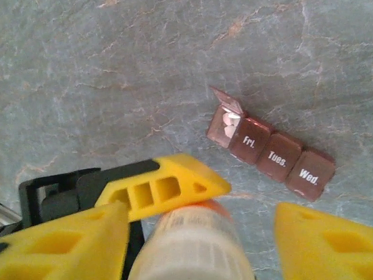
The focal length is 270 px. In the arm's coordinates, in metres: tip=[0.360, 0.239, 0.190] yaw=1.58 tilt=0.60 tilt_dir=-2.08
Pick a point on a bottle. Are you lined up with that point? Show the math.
Bottle: at (192, 249)
Going straight down, the gripper lands at: (201, 215)
Error right in the picture ~ 0.007 m (as if seen from straight overhead; perspective puts the point's pixel left of the landing spot)
Error up in the picture ~ 0.000 m
Picture right, in the arm's axes = (cos(yaw), sin(yaw)) = (cos(1.58), sin(1.58)) = (-0.009, 1.000)
Picture up, in the arm's axes = (-sin(yaw), cos(yaw)) = (-1.000, -0.009)
Move = error right * picture right + error up * picture up = 0.007 * (-0.009, 1.000) + 0.000 * (-1.000, -0.009) = (0.000, 0.007) m
New position = tip + move = (0.360, 0.239) + (0.000, 0.007) = (0.360, 0.246) m
Length of the move = sqrt(0.000**2 + 0.007**2) = 0.007 m
Lined up (within 0.02 m)? 0.007 < 0.02, so yes
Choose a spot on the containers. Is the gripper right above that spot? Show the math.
Containers: at (272, 152)
Going straight down, the gripper lands at: (201, 215)
Error right in the picture ~ -0.015 m (as if seen from straight overhead; perspective puts the point's pixel right of the landing spot)
Error up in the picture ~ -0.019 m (as if seen from straight overhead; perspective puts the point's pixel above the landing spot)
Picture right, in the arm's axes = (cos(yaw), sin(yaw)) = (cos(1.58), sin(1.58)) = (-0.009, 1.000)
Picture up, in the arm's axes = (-sin(yaw), cos(yaw)) = (-1.000, -0.009)
Move = error right * picture right + error up * picture up = -0.015 * (-0.009, 1.000) + (-0.019) * (-1.000, -0.009) = (0.019, -0.015) m
New position = tip + move = (0.360, 0.239) + (0.019, -0.015) = (0.379, 0.224) m
Length of the move = sqrt(0.019**2 + (-0.015)**2) = 0.024 m
Lined up (within 0.02 m)? 0.024 >= 0.02, so no
